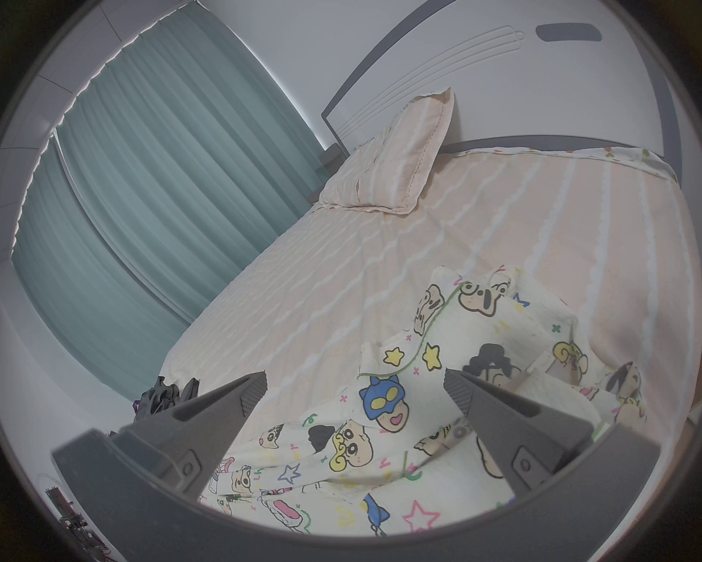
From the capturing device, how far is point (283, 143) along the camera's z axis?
1.201 metres

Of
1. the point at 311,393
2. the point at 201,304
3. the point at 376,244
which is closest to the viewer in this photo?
the point at 311,393

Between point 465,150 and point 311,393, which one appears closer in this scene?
point 311,393

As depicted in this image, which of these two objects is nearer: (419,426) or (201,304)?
(419,426)

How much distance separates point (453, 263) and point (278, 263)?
62.2cm

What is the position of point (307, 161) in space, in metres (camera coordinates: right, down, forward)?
(-0.349, -0.962, 1.349)

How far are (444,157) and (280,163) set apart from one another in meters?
1.227

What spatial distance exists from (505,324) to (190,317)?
1.845 m

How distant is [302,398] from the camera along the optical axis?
0.699ft

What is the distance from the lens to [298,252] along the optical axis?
25.37 inches

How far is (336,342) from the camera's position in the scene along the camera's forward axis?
25.3 centimetres

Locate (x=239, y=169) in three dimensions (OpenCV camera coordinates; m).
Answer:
(-0.802, -0.801, 1.114)

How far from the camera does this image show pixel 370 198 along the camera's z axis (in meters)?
0.497

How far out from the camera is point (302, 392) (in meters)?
0.220

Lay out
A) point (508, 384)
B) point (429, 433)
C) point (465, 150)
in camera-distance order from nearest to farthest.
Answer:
point (508, 384) → point (429, 433) → point (465, 150)

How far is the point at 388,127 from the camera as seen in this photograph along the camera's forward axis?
0.580 meters

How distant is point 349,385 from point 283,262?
0.565 m

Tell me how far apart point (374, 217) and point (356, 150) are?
644mm

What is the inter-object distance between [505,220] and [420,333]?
0.728 ft

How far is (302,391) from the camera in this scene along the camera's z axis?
0.221 meters

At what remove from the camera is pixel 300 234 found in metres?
0.823

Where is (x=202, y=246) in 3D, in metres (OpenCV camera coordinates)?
(-1.098, -0.253, 1.168)

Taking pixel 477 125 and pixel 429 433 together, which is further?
pixel 477 125
